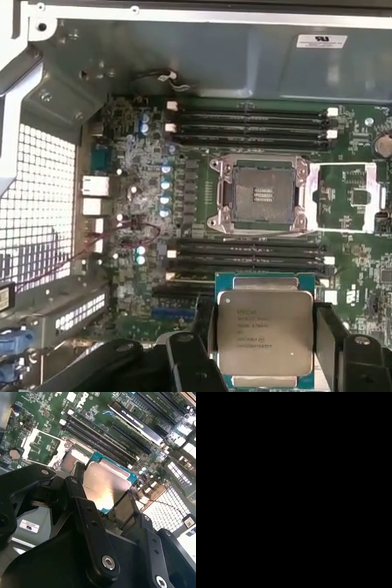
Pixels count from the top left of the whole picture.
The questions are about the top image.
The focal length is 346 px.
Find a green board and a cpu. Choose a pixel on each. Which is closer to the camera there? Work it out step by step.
Green board: at (377, 267), depth ~ 32.9 cm
Cpu: at (265, 337), depth ~ 15.4 cm
Depths: 15.4 < 32.9
Answer: cpu
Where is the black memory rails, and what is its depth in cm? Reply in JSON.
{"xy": [251, 252], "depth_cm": 32.5}
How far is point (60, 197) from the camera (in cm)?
27.2
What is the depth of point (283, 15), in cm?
18.0
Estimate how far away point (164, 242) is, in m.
0.328
